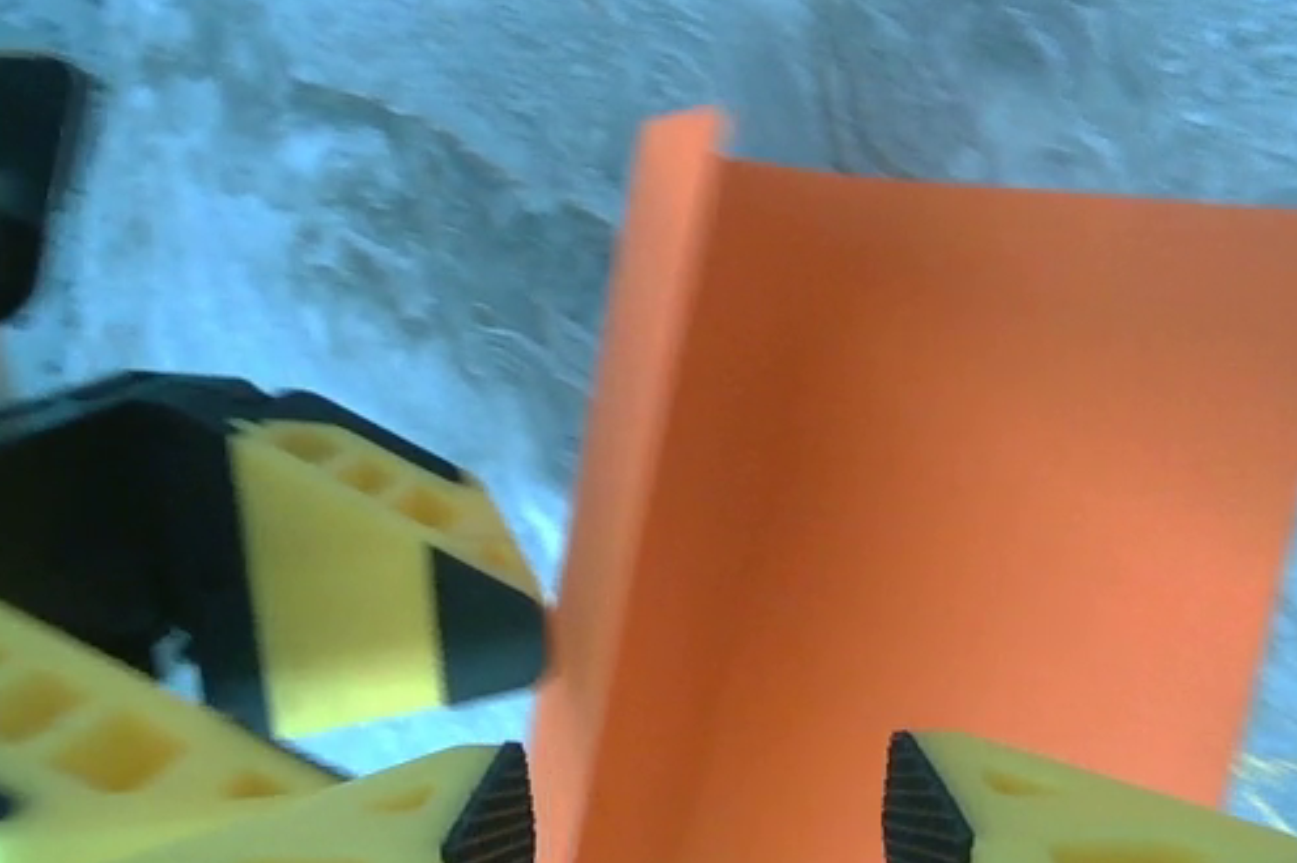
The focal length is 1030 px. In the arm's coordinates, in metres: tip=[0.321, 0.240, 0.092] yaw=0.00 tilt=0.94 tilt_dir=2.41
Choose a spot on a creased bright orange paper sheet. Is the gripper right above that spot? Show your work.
Creased bright orange paper sheet: pixel (945, 456)
Going straight down, the gripper lands at: (1098, 683)
Gap right in the image ≈ -0.023 m
Gap up in the image ≈ 0.035 m
Image right, in the arm's axes = (cos(yaw), sin(yaw)) = (cos(0.00), sin(0.00)) = (1.000, 0.000)
Image up, in the arm's axes = (-sin(yaw), cos(yaw)) = (0.000, 1.000)
Move = gap right × image right + gap up × image up = -0.023 × (1.000, 0.000) + 0.035 × (0.000, 1.000) = (-0.023, 0.035) m
Goal = tip + move = (0.321, 0.240) + (-0.023, 0.035) = (0.298, 0.275) m
Length of the move = √((-0.023)² + 0.035²) = 0.042 m
Lined up (within 0.02 m)? 0.042 ≥ 0.02, so no
